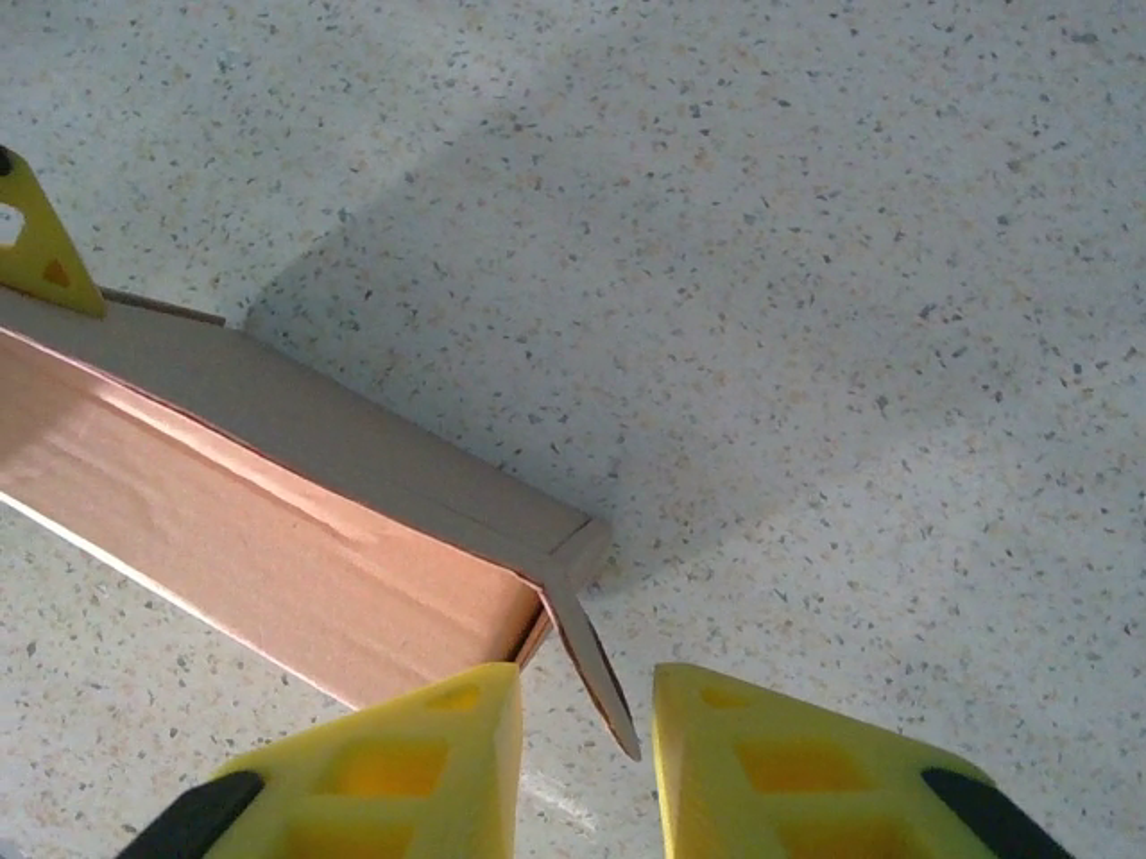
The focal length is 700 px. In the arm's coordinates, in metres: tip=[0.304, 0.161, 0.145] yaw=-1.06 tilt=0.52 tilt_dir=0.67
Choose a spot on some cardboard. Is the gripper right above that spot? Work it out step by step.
Cardboard: at (364, 553)
Spot straight below the gripper: (623, 566)
Gap right in the image ~ -0.044 m
Gap up in the image ~ 0.016 m
Image right, in the arm's axes = (cos(yaw), sin(yaw)) = (cos(-1.06), sin(-1.06)) = (0.489, -0.872)
Image up, in the arm's axes = (-sin(yaw), cos(yaw)) = (0.872, 0.489)
Move = gap right * image right + gap up * image up = -0.044 * (0.489, -0.872) + 0.016 * (0.872, 0.489) = (-0.008, 0.046) m
New position = tip + move = (0.304, 0.161) + (-0.008, 0.046) = (0.296, 0.207) m
Distance to move = sqrt((-0.008)**2 + 0.046**2) = 0.047 m
Lined up (within 0.02 m)? 0.047 >= 0.02, so no
